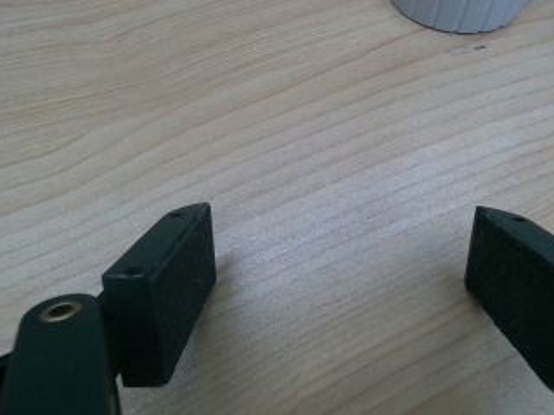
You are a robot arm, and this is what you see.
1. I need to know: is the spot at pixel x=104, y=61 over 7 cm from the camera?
yes
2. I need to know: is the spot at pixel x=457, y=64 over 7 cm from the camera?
yes
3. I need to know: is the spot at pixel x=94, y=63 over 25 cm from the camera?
no
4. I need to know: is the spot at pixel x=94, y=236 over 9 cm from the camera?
yes
